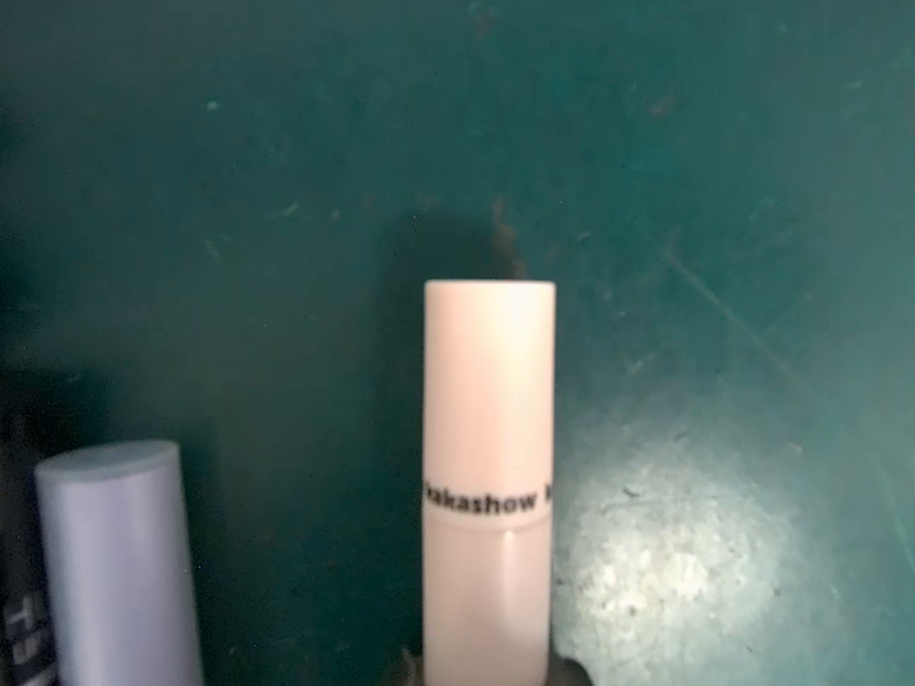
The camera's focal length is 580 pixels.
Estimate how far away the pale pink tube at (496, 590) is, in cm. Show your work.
Physical span: about 1.7 cm
Edge pixels: (423, 589), (548, 591)
Apparent span = sqrt((548 - 423)^2 + (591 - 589)^2) = 125 px
Depth = focal length * physical span / apparent span = 580 * 1.7 / 125 = 7.9 cm
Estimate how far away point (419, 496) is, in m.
0.09
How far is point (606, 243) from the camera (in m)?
0.09
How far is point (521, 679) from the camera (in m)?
0.08
